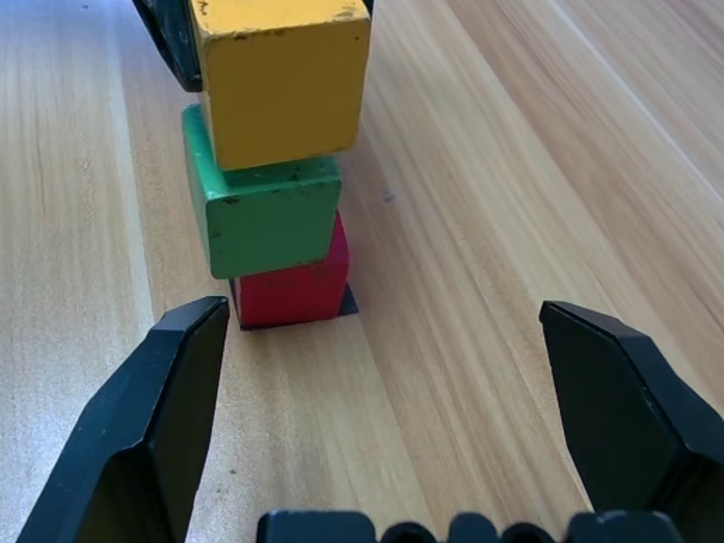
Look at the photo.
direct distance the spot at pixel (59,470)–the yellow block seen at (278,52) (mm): 92
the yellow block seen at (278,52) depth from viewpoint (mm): 121
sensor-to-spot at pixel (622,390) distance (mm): 97
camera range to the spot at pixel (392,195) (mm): 272
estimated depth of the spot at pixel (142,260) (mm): 225
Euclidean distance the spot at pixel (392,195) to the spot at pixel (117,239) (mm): 127
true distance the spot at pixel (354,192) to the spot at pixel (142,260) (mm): 103
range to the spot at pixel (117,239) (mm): 229
